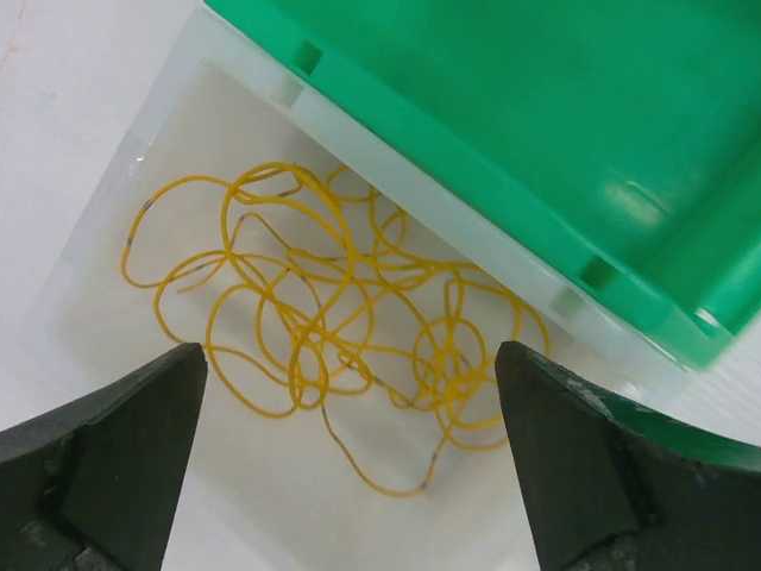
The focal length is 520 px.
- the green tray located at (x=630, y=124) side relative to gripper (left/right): right
